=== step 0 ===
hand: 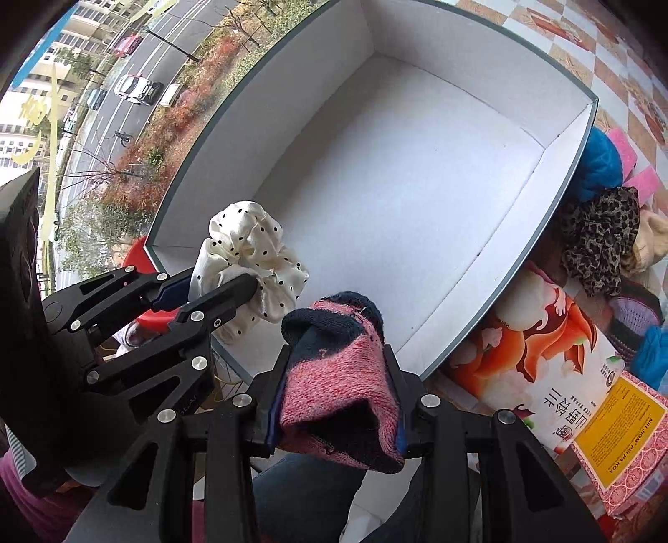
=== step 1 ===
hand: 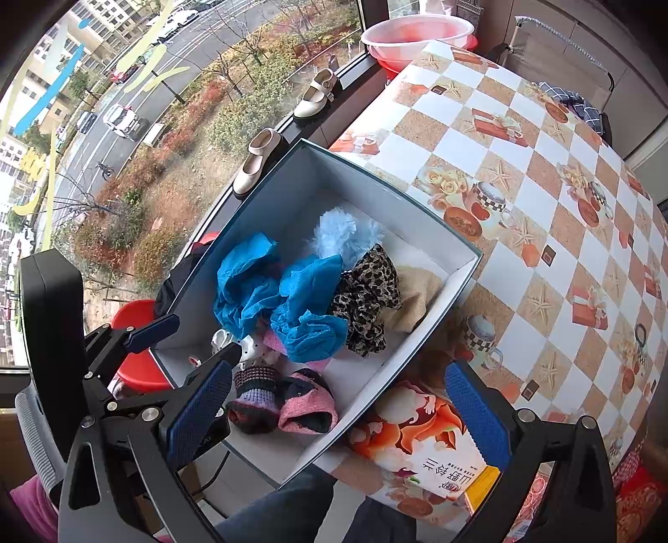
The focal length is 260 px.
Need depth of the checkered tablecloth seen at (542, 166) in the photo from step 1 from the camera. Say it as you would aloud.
twenty-seven centimetres
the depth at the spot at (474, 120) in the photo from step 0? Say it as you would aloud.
seventeen centimetres
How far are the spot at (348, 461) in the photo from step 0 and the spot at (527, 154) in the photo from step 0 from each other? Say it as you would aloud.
twenty-six centimetres
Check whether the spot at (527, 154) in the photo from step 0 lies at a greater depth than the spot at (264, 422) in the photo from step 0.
yes
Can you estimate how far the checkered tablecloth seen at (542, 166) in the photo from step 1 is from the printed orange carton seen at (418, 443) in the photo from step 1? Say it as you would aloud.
forty-one centimetres
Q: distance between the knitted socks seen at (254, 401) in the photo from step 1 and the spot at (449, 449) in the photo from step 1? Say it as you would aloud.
twenty centimetres
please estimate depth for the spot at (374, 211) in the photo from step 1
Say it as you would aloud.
twenty-eight centimetres
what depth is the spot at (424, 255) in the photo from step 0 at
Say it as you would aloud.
twenty centimetres
